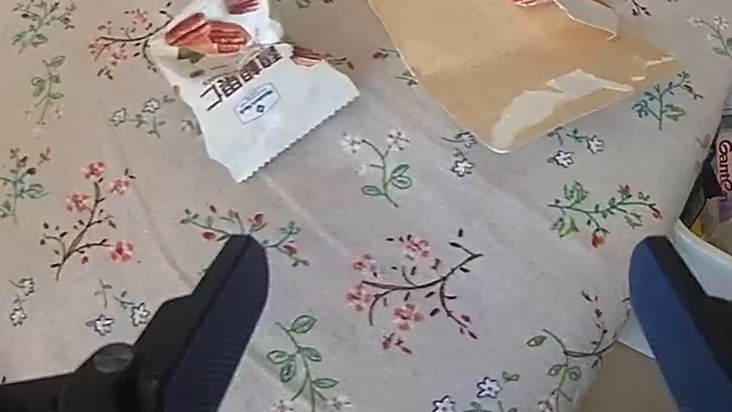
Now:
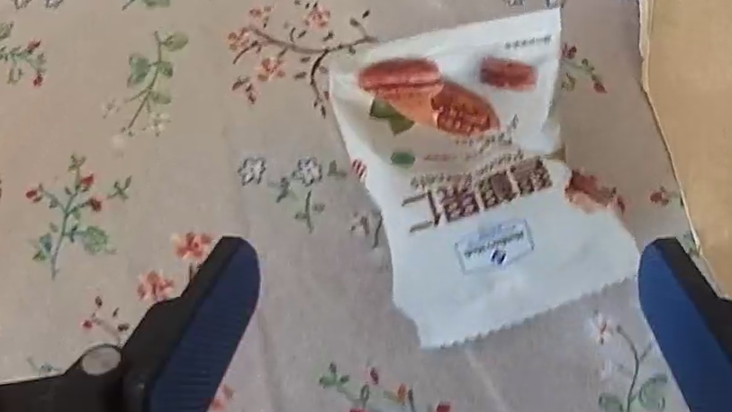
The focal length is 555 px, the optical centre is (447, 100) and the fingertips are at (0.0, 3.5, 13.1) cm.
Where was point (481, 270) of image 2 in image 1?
[253, 119]
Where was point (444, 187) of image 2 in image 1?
[220, 79]
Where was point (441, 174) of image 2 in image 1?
[219, 73]
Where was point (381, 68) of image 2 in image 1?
[175, 28]
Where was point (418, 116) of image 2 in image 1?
[205, 50]
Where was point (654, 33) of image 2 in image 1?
out of view
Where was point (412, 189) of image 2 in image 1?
[204, 87]
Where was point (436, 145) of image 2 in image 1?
[217, 61]
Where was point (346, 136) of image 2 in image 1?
[166, 76]
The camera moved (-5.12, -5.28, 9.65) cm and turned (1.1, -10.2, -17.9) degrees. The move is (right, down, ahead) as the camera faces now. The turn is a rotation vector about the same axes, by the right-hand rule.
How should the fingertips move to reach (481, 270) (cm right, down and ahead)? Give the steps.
Same point in image 1: (253, 119)
Lens distortion: small
With the camera's turn undone = (253, 119) rotated by (-1.1, 10.2, 17.9) degrees = (359, 85)
Parallax in y = 85 - 270 = -185 px
Pixels from centre = 85 - 100 = -15 px
Depth = (focal length * move down - pixels from centre * move ahead) / parallax = (555 * (-5.28) - (-15) * 9.65) / (-185) = (-2930.4 - (-144.75)) / (-185) = -2785.65 / (-185) = 15.1 cm
Right of the camera = (x - centre x) * depth / focal length = (481 - 447) * 15.1 / 555 = 0.9 cm
Down from the camera = (y - centre y) * depth / focal length = (270 - 100) * 15.1 / 555 = 4.6 cm
Offset = (right, down, depth) - fingertips = (0.9, 4.6, 15.1) - (0.0, 3.5, 13.1) = (0.9, 1.1, 2.0) cm
Between the fingers? no
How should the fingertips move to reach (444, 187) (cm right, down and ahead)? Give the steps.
Same point in image 1: (220, 79)
Lens distortion: small
With the camera's turn undone = (220, 79) rotated by (-1.1, 10.2, 17.9) degrees = (342, 40)
Parallax in y = 40 - 187 = -147 px
Pixels from centre = 40 - 100 = -60 px
Depth = (focal length * move down - pixels from centre * move ahead) / parallax = (555 * (-5.28) - (-60) * 9.65) / (-147) = (-2930.4 - (-579)) / (-147) = -2351.4 / (-147) = 16.0 cm
Right of the camera = (x - centre x) * depth / focal length = (444 - 447) * 16.0 / 555 = -0.1 cm
Down from the camera = (y - centre y) * depth / focal length = (187 - 100) * 16.0 / 555 = 2.5 cm
Offset = (right, down, depth) - fingertips = (-0.1, 2.5, 16.0) - (0.0, 3.5, 13.1) = (-0.1, -1.0, 2.9) cm
Between the fingers? no
